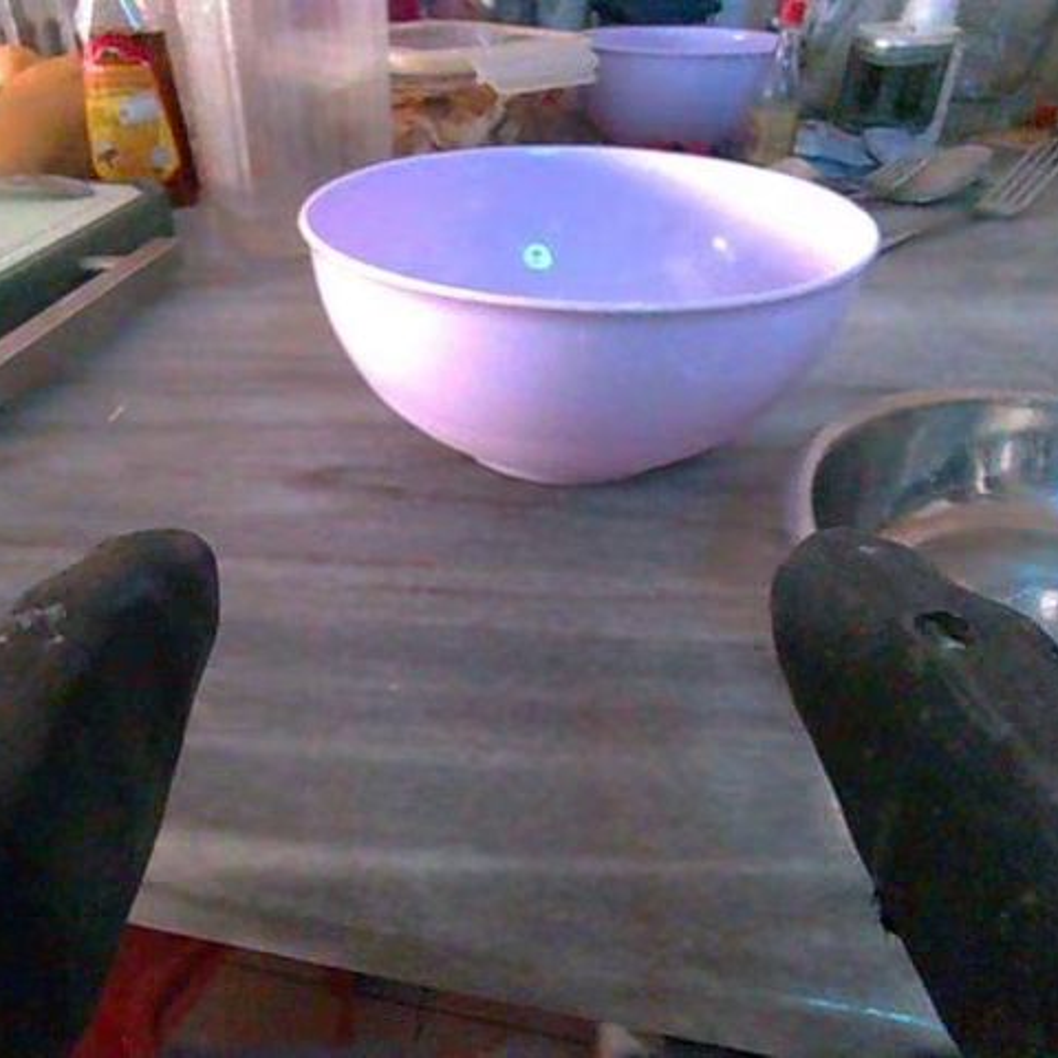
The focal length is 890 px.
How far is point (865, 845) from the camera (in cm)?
8.2
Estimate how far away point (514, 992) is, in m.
0.13
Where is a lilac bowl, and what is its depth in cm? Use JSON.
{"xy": [589, 309], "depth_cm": 16.5}
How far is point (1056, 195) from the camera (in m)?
0.47
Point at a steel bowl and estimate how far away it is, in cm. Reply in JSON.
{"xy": [988, 474], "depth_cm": 20.7}
